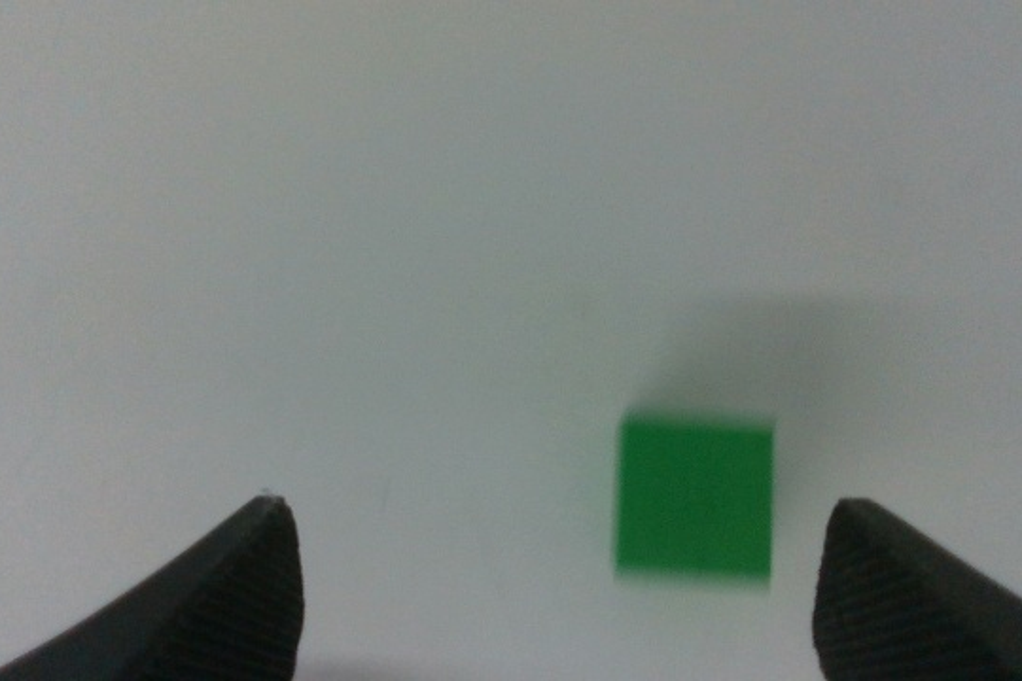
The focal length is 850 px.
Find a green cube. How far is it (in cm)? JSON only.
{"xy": [695, 496], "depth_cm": 27.6}
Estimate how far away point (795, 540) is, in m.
0.323
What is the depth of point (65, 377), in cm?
34.8
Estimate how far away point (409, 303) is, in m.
0.344
